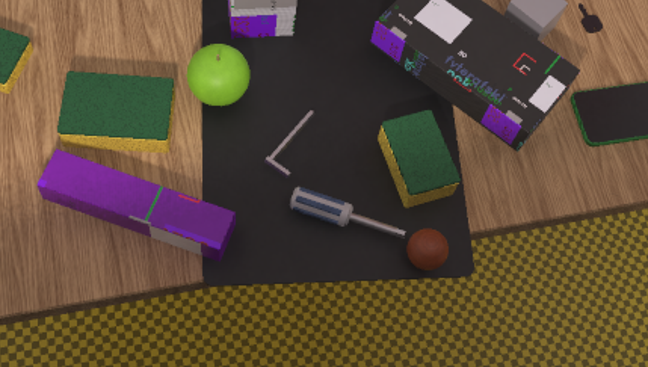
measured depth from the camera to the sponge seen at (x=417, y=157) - 100.8 cm
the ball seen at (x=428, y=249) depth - 96.6 cm
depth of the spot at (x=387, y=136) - 101.6 cm
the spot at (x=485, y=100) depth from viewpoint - 103.4 cm
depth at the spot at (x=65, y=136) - 99.8 cm
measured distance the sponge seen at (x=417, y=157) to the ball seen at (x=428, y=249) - 10.4 cm
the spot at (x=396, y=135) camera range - 101.7 cm
